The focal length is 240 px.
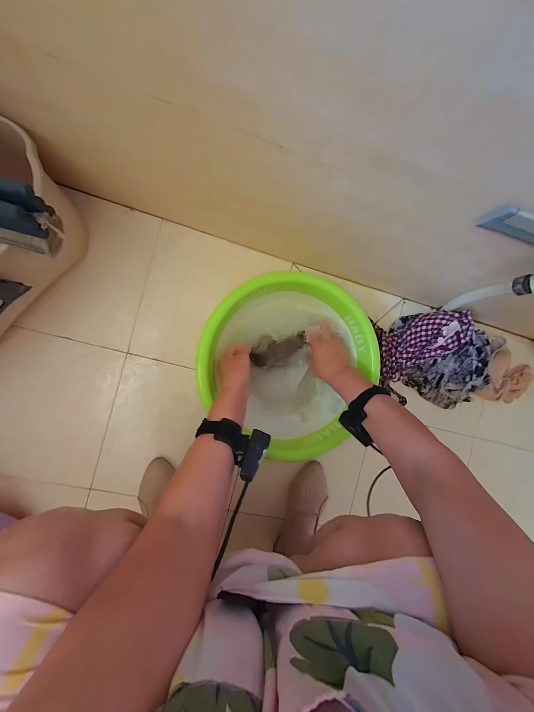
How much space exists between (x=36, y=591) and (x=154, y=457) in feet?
1.248

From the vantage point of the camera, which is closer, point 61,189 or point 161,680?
point 161,680

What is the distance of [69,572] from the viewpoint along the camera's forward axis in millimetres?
197

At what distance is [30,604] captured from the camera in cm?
17.2

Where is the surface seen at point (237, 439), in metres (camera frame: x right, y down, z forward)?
(-0.044, 0.123, 0.360)

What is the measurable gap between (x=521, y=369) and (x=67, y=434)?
1.125 m

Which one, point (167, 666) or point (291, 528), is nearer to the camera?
point (167, 666)

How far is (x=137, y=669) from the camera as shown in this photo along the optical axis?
0.143 metres

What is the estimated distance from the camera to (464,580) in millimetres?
202

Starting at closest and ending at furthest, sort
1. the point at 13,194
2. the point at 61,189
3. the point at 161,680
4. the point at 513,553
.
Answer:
the point at 161,680
the point at 513,553
the point at 13,194
the point at 61,189

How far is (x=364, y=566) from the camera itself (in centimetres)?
22.9

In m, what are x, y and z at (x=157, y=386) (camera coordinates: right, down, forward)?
(-0.246, 0.069, 0.545)

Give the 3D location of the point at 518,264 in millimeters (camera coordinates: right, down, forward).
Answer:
(411, -150, 397)

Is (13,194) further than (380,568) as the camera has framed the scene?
Yes

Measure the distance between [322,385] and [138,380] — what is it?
16.05 inches

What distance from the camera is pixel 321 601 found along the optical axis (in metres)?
0.219

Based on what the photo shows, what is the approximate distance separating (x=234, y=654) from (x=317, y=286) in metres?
0.467

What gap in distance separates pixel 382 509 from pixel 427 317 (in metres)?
0.419

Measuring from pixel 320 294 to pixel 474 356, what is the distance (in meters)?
0.410

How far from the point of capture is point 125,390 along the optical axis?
0.530m

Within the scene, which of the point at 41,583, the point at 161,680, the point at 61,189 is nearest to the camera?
the point at 161,680

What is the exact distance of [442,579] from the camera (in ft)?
0.690

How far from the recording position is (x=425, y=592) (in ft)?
0.675
